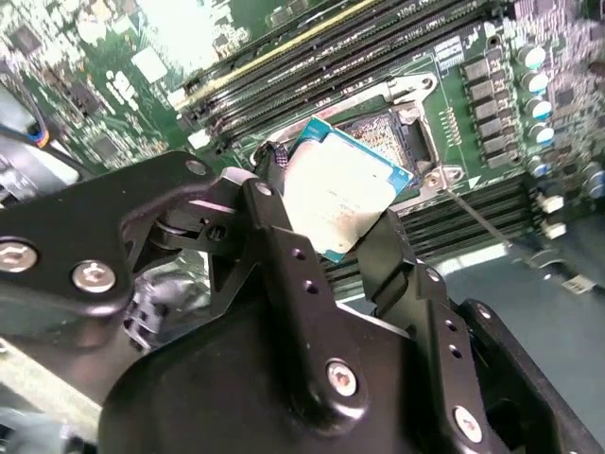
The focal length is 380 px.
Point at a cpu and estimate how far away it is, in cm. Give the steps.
Pixel: (345, 184)
Endpoints: (293, 144), (374, 222)
Apparent size = sqrt((374 - 293)^2 + (222 - 144)^2) = 112 px
Real size ≈ 4.6 cm
Distance from the camera = focal length * real size / apparent size = 380 * 4.6 / 112 = 15.6 cm
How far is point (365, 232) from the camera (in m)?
0.159
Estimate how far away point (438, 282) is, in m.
0.124
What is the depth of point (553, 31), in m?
0.164
